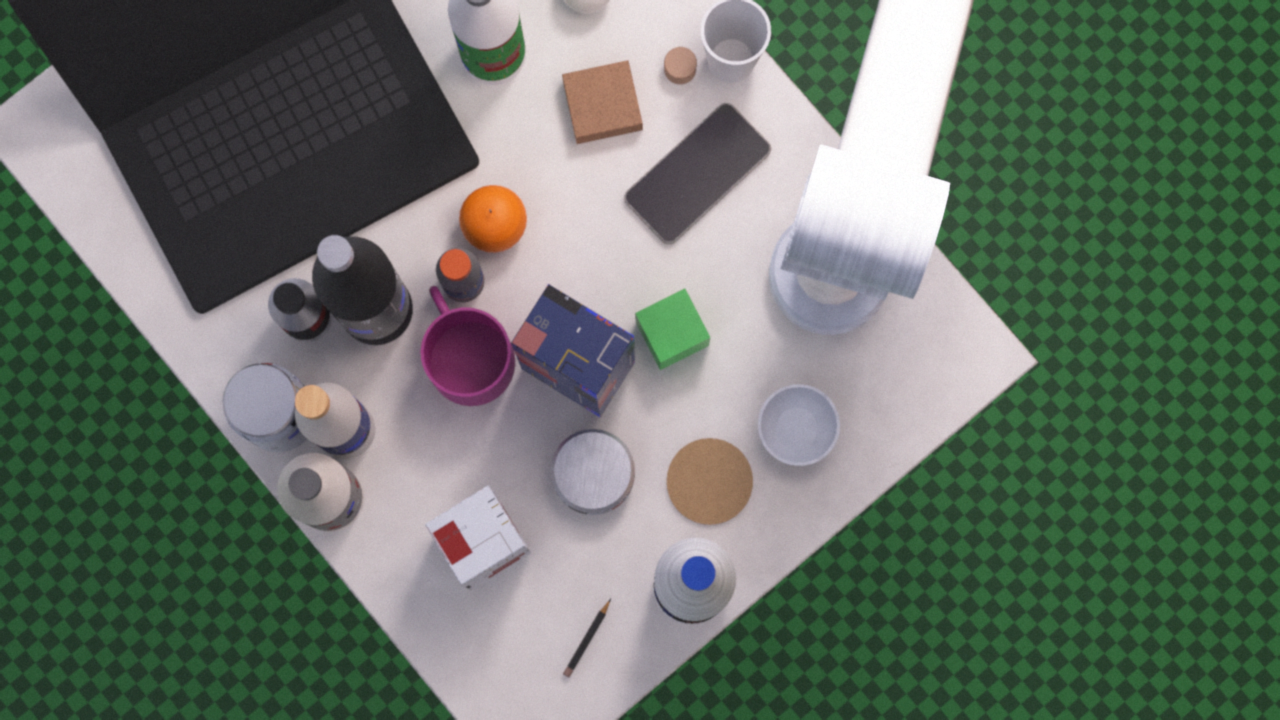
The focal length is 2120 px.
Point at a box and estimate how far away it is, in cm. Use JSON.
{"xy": [602, 102], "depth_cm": 219.5}
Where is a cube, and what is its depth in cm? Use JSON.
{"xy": [672, 329], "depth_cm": 213.1}
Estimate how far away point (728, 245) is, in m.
2.202
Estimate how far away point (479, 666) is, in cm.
213.9
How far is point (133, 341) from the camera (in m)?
3.021
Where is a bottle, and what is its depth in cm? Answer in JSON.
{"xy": [334, 420], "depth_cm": 200.1}
